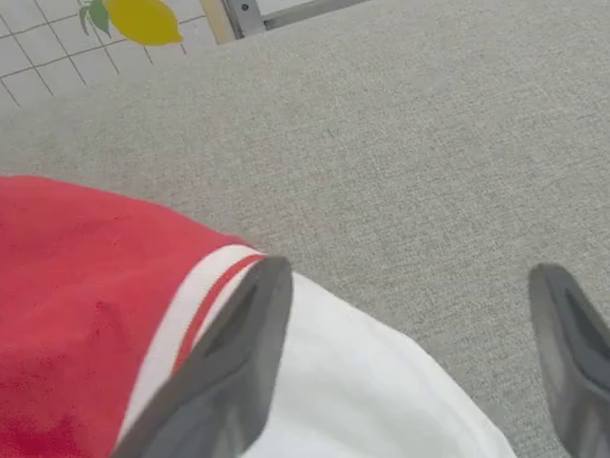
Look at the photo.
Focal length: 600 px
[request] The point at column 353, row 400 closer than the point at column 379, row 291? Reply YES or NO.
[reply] YES
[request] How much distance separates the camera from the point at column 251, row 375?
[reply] 3.4 inches
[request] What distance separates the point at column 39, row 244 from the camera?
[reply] 9.4 inches
